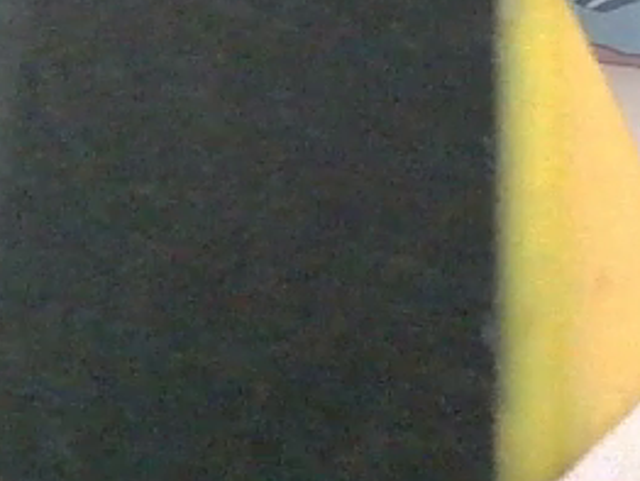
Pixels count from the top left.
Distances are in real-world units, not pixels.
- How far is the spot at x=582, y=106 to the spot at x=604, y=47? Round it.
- 15 centimeters.
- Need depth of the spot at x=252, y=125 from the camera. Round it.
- 5 centimeters.
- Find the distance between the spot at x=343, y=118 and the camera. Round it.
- 6 centimeters.
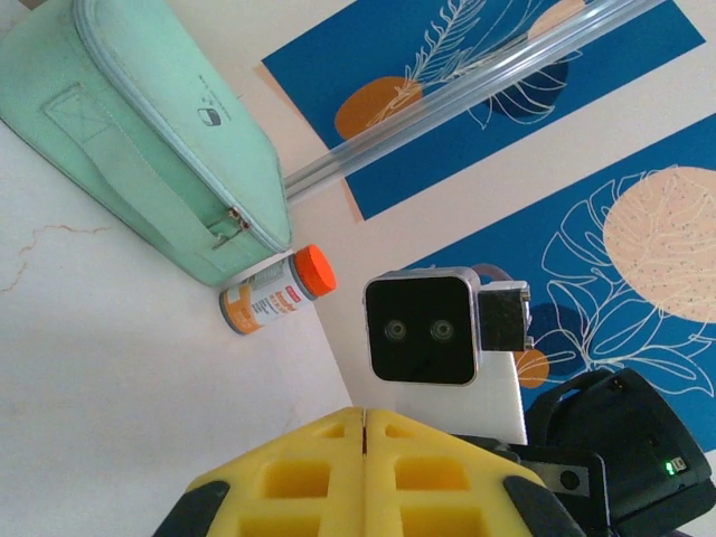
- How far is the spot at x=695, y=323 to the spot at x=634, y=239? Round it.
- 14 centimeters.
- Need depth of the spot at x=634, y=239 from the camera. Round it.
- 66 centimeters.
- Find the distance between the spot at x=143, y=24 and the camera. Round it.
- 35 centimeters.
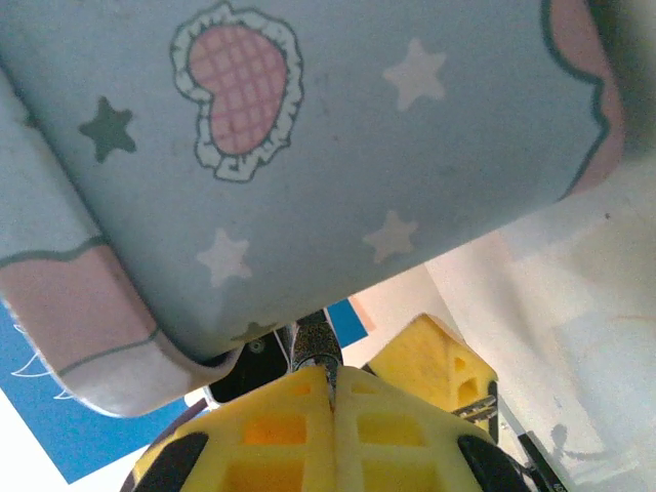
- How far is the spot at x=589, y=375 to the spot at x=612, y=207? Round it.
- 8 centimeters.
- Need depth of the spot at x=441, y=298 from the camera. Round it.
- 61 centimeters.
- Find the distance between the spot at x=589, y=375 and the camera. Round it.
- 12 centimeters.
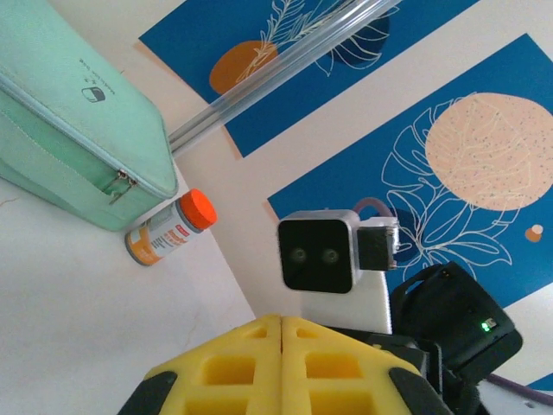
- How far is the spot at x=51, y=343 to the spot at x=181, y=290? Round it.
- 22 centimeters.
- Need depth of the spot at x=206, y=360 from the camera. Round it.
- 7 centimeters.
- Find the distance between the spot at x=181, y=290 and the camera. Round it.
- 48 centimeters.
